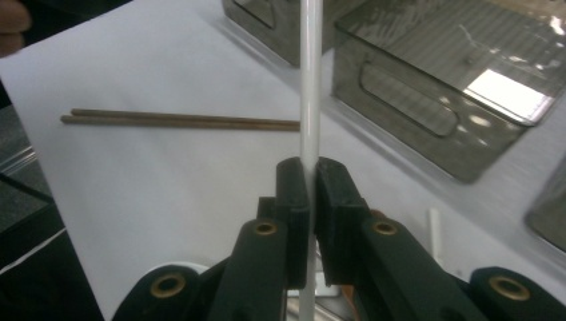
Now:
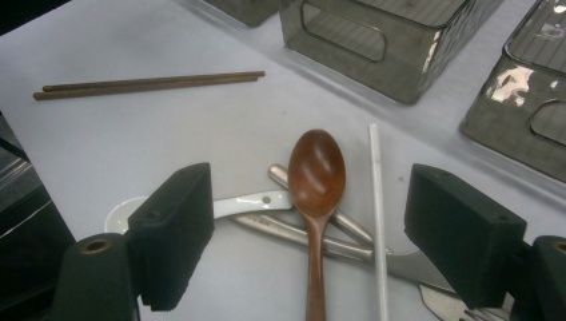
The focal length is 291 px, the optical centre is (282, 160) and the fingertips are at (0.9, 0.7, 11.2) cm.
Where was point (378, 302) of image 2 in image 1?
out of view
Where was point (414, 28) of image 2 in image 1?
[496, 116]
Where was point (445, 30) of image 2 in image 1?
[533, 125]
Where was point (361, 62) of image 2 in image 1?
[423, 133]
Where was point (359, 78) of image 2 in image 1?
[416, 146]
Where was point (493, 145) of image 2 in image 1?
[562, 245]
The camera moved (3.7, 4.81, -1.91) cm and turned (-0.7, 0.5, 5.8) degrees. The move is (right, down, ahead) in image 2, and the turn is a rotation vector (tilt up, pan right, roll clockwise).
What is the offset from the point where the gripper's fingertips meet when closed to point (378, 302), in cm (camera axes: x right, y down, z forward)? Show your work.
Same point in image 1: out of view, so can't triangulate
Estimated depth: about 17.5 cm
Right of the camera = (x - centre x) * depth / focal length = (378 - 282) * 17.5 / 291 = 5.8 cm
Down from the camera = (y - centre y) * depth / focal length = (302 - 160) * 17.5 / 291 = 8.5 cm
From the fingertips = (right, down, depth) - fingertips = (5.8, 8.5, 17.5) - (0.9, 0.7, 11.2) = (4.9, 7.8, 6.3) cm
Would closing now pinch that exact spot? no
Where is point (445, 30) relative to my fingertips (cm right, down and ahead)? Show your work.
Same point in image 1: (533, 125)
Lens distortion: small
Without the rotation = (533, 125) rotated by (0.7, -0.5, -5.8) degrees = (524, 97)
Shift in x = 524 - 445 = 79 px
Pixels from centre = 524 - 282 = 242 px
Depth = (focal length * move right - pixels from centre * move ahead) / shift = (291 * 3.7 - 242 * (-1.91)) / 79 = (1076.7 - (-462.22)) / 79 = 1538.92 / 79 = 19.5 cm
Right of the camera = (x - centre x) * depth / focal length = (445 - 282) * 19.5 / 291 = 10.9 cm
Down from the camera = (y - centre y) * depth / focal length = (30 - 160) * 19.5 / 291 = -8.7 cm
From the fingertips = (right, down, depth) - fingertips = (10.9, -8.7, 19.5) - (0.9, 0.7, 11.2) = (10.0, -9.4, 8.3) cm
Would closing now pinch that exact spot? no
